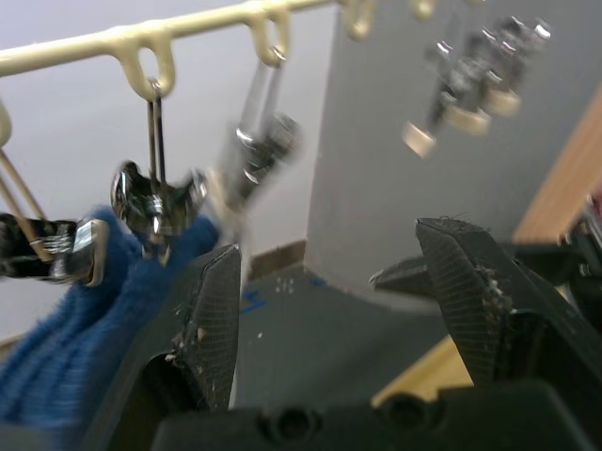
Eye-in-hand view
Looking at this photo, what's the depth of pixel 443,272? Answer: 0.090 m.
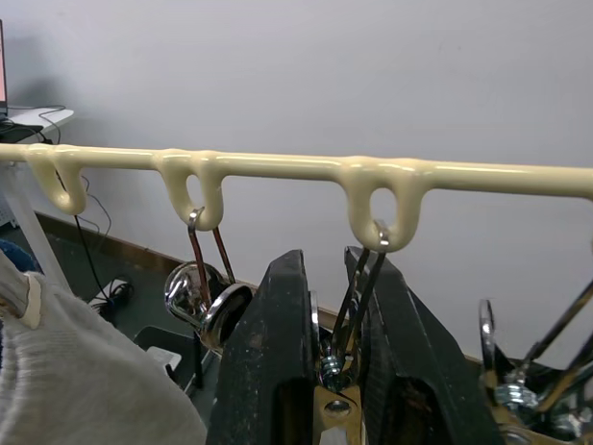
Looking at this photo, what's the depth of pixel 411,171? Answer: 0.075 m.
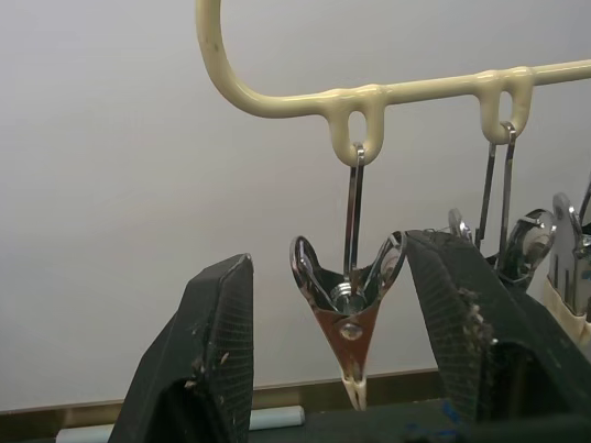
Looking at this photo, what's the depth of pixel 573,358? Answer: 0.065 m.
